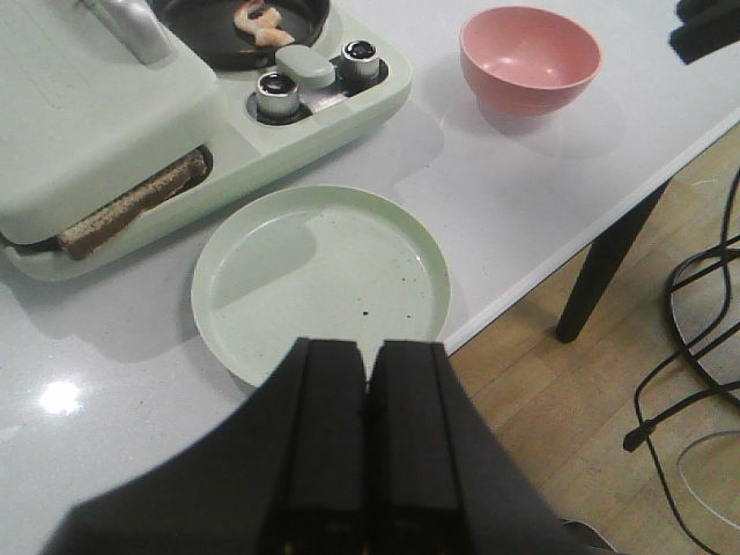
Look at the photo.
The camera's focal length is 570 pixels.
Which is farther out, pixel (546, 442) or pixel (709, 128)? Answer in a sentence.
Pixel (546, 442) is more distant.
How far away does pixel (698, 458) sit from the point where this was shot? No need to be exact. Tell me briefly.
Estimated at 1.17 m.
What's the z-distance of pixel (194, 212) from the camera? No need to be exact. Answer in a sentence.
I'd estimate 0.42 m.
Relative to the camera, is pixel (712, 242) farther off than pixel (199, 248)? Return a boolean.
True
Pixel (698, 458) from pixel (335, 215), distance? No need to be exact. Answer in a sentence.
I get 1.10 m.
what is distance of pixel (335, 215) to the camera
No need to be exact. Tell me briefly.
0.47 m or so.
